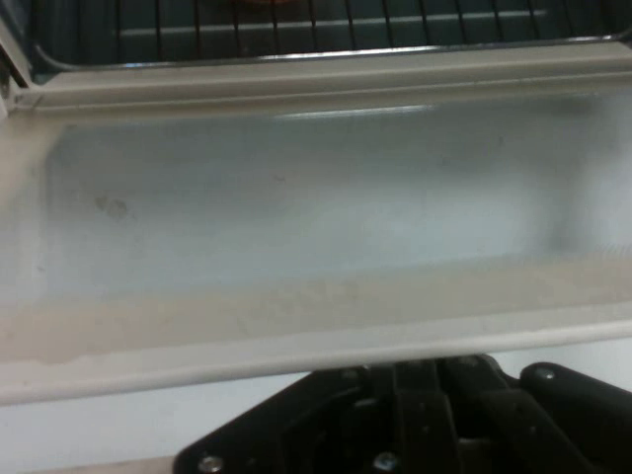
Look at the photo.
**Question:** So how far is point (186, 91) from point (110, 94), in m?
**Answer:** Around 0.044 m.

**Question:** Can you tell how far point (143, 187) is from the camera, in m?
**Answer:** Around 0.374 m.

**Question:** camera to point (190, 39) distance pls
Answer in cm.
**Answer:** Around 38.6 cm.

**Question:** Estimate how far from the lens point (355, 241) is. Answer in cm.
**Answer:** Around 36.9 cm.

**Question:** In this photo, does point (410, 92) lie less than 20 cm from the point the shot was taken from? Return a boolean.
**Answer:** False

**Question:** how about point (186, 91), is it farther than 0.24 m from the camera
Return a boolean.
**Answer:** True

